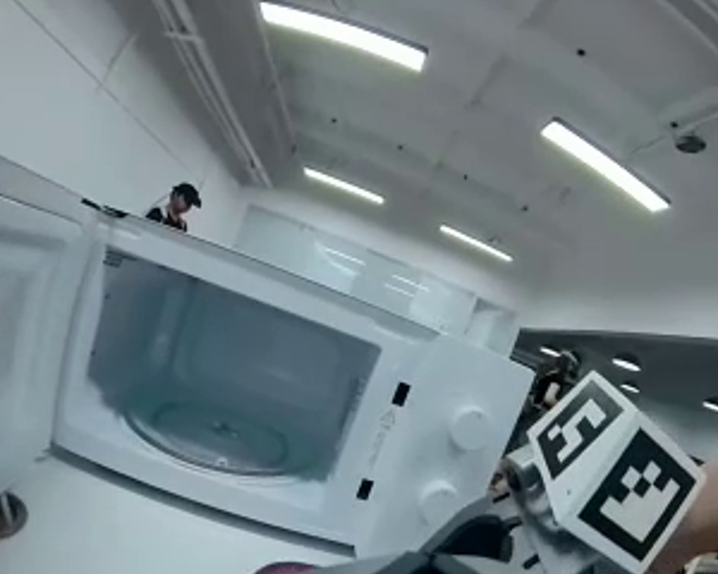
Give me the range from the camera to the surface at (451,422). I need it in metres. A rough figure will do. 0.3 m
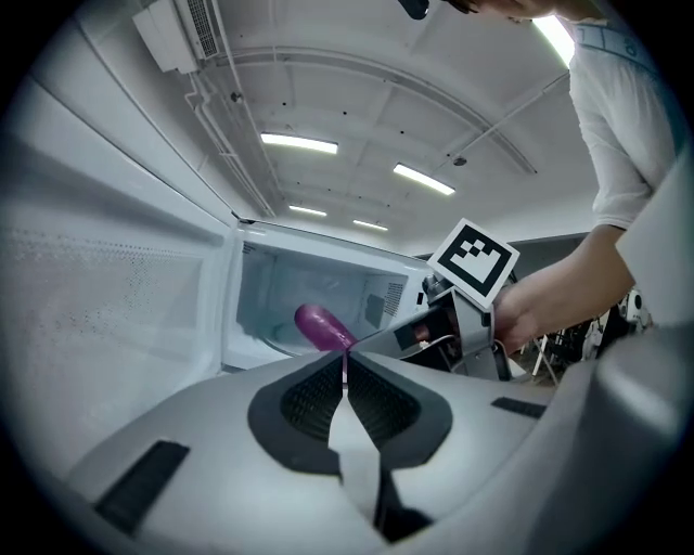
Give me the range from the camera to the surface at (257,173). I need it in metres. A rough figure will do. 3.3 m
